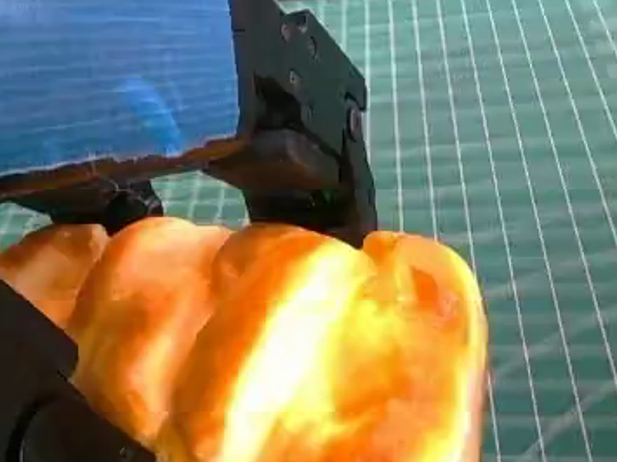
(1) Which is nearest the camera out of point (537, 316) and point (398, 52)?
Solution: Point (537, 316).
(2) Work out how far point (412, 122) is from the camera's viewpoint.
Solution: The camera is 24.1 cm from point (412, 122).
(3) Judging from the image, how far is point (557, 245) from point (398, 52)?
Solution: Best guess: 10.9 cm.
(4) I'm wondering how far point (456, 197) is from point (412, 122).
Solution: The distance is about 3.9 cm.
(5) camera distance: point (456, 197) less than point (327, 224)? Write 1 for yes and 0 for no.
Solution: 0
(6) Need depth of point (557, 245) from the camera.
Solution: Its depth is about 19.7 cm.
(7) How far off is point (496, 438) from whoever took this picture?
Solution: Estimated at 16.0 cm.
